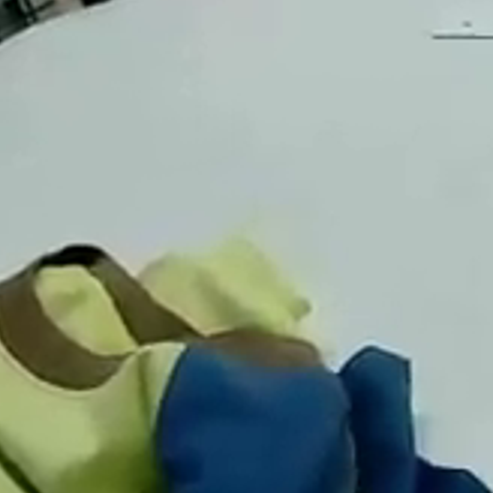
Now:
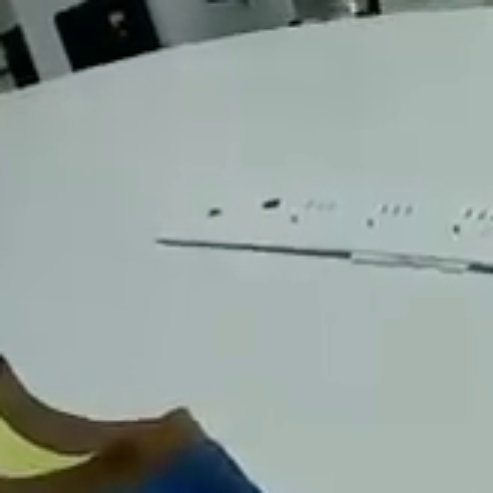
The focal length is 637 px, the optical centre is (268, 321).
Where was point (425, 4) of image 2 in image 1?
out of view
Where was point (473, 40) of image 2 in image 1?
out of view
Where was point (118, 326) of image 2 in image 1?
[438, 70]
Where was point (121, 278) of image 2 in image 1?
[417, 55]
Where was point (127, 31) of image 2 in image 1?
out of view
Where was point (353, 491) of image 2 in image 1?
out of view
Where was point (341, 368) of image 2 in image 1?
out of view
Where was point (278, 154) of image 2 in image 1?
[478, 5]
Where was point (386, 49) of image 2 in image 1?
out of view
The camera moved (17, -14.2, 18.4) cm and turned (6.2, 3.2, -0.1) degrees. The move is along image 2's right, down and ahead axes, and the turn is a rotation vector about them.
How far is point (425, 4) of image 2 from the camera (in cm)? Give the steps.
Match in image 1: out of view, so can't triangulate
Estimated depth ≈ 183.9 cm
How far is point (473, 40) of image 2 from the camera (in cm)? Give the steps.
Match in image 1: out of view, so can't triangulate
Estimated depth ≈ 56.8 cm
